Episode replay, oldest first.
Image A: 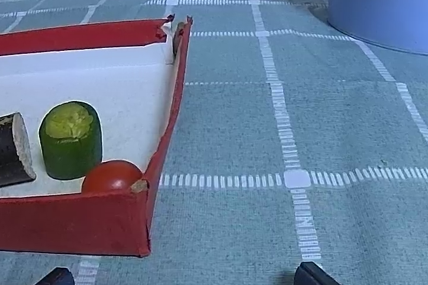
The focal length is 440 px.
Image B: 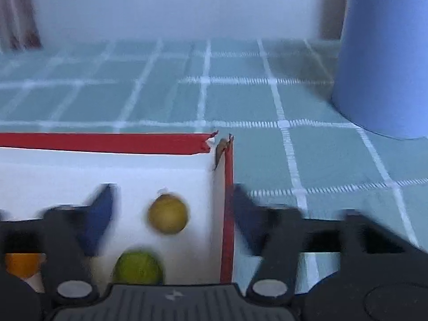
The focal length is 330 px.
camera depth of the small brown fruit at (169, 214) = 22 cm.
